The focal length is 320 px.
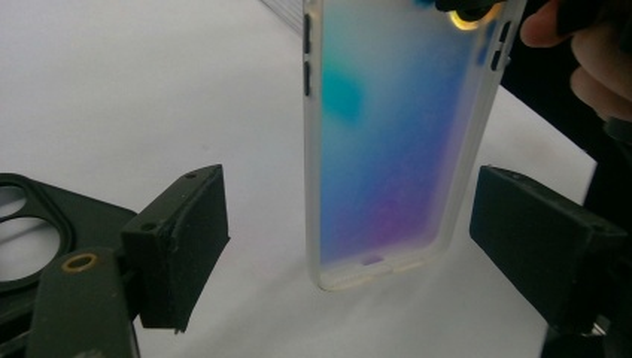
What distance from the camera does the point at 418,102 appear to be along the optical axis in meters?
0.121

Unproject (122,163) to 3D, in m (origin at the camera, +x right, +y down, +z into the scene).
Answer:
(-0.113, -0.009, 0.188)

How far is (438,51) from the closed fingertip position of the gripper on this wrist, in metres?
0.057

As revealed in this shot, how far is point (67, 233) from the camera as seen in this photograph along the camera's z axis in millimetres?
145

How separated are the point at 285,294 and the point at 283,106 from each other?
0.150 m

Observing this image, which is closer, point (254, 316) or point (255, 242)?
point (254, 316)

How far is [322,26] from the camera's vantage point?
93 mm

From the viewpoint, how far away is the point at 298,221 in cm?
20.7

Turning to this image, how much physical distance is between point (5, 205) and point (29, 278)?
0.052 meters

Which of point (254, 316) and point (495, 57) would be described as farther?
point (254, 316)

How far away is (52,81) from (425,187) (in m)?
0.232

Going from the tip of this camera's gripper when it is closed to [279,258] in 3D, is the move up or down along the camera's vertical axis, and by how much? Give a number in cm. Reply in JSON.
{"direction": "down", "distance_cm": 4.4}

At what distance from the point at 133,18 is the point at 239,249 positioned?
0.702ft

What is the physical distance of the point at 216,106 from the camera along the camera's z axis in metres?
0.239

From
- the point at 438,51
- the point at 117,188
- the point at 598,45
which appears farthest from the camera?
the point at 117,188

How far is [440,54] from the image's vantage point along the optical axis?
0.372ft

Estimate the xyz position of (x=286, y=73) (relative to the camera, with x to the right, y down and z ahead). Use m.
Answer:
(-0.026, -0.094, 0.289)

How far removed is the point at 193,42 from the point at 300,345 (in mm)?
244

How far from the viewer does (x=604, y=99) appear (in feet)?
0.483

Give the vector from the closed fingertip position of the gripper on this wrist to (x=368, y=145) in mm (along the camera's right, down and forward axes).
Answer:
(10, -15, 12)

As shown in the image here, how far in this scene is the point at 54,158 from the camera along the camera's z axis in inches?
6.90

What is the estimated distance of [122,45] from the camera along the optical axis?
0.787ft

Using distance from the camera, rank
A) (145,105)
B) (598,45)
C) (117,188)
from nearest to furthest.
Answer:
1. (598,45)
2. (117,188)
3. (145,105)

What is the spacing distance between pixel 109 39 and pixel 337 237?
0.230m

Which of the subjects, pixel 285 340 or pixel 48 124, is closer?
pixel 285 340

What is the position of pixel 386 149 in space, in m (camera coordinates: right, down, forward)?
(0.028, -0.012, 0.128)

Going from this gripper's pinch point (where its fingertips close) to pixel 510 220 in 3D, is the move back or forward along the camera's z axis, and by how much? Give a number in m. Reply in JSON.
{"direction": "back", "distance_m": 0.035}
